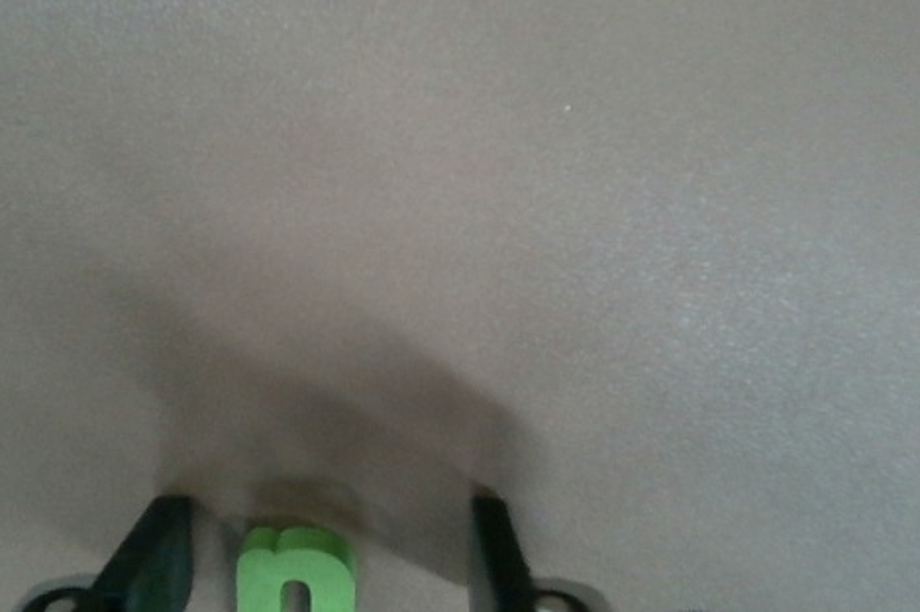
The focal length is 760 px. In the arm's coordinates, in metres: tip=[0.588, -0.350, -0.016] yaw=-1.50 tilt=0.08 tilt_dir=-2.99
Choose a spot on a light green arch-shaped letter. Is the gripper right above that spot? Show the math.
Light green arch-shaped letter: pixel (306, 556)
Going straight down, the gripper lands at: (329, 562)
Offset right in the picture ≈ -0.003 m
Offset up in the picture ≈ 0.010 m
Picture right, in the arm's axes = (cos(yaw), sin(yaw)) = (cos(-1.50), sin(-1.50)) = (0.071, -0.997)
Picture up, in the arm's axes = (-sin(yaw), cos(yaw)) = (0.997, 0.071)
Move = offset right * picture right + offset up * picture up = -0.003 * (0.071, -0.997) + 0.010 * (0.997, 0.071) = (0.010, 0.004) m
Target = tip + move = (0.588, -0.350) + (0.010, 0.004) = (0.598, -0.346) m
Length of the move = sqrt(0.010^2 + 0.004^2) = 0.011 m
Lined up (within 0.02 m)? 0.011 < 0.02, so yes
